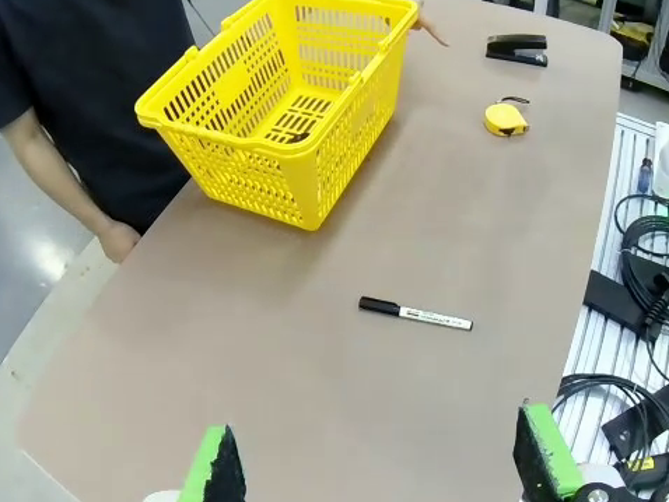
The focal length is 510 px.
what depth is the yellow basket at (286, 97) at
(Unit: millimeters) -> 845 mm.
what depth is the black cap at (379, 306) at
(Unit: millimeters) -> 596 mm.
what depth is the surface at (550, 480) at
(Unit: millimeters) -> 96 mm.
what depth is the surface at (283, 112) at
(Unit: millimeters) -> 832 mm.
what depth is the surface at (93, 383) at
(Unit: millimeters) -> 584 mm.
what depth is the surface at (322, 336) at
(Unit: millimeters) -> 591 mm.
